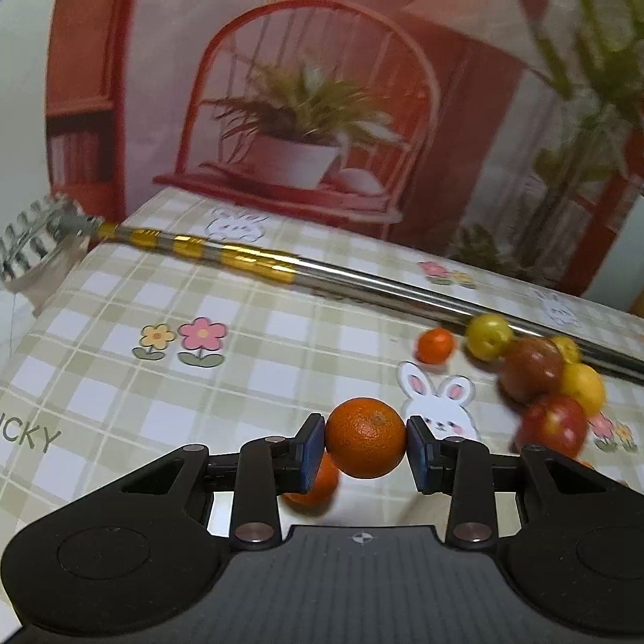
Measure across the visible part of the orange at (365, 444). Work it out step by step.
Physical size ≈ 3.3 cm
Edge pixels: (365, 398), (365, 478)
Apparent size = 478 - 398 = 80 px
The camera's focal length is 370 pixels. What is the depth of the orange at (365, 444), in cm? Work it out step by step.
Depth = focal length · physical size / apparent size = 370 · 3.3 / 80 = 15.3 cm
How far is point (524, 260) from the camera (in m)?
0.74
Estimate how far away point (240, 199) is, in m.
0.62
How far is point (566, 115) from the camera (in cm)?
51.5
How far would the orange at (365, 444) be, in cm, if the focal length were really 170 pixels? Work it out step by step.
Depth = focal length · physical size / apparent size = 170 · 3.3 / 80 = 7.0 cm
